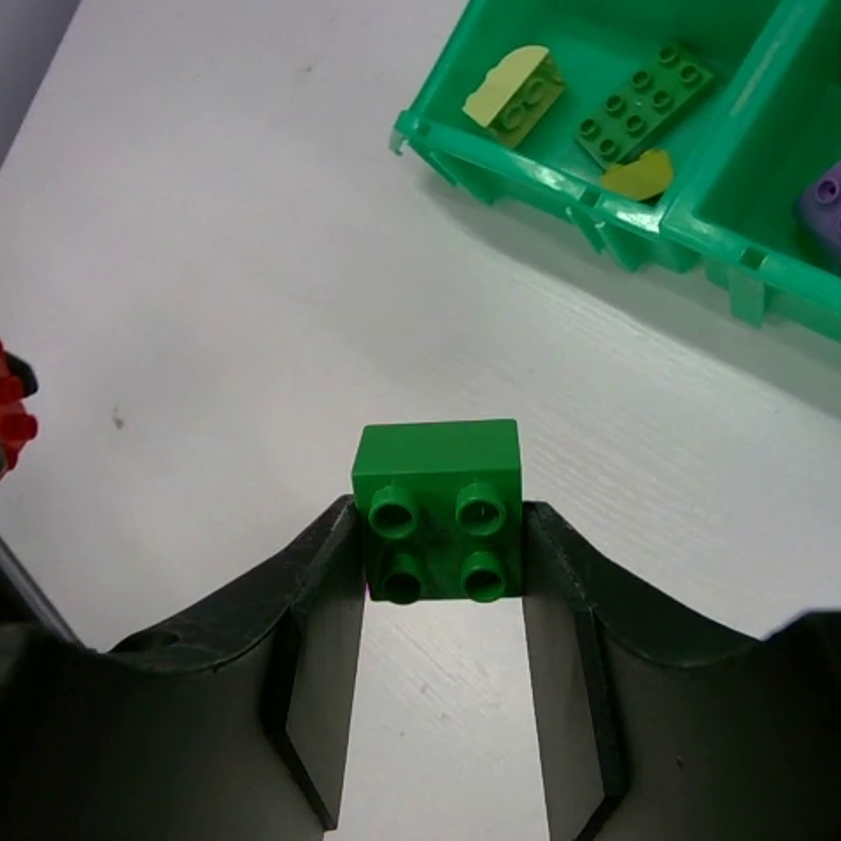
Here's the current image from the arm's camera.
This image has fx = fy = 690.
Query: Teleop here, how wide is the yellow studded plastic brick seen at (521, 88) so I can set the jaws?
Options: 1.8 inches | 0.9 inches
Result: 1.8 inches
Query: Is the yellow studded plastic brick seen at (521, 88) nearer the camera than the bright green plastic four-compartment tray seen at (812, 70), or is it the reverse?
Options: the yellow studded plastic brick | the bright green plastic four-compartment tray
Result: the bright green plastic four-compartment tray
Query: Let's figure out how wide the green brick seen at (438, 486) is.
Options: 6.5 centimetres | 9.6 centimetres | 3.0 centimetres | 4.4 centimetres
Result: 3.0 centimetres
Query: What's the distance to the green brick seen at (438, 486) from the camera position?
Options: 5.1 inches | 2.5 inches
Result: 5.1 inches
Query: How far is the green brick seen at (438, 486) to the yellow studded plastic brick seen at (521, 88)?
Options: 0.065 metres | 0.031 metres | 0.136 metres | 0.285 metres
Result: 0.285 metres
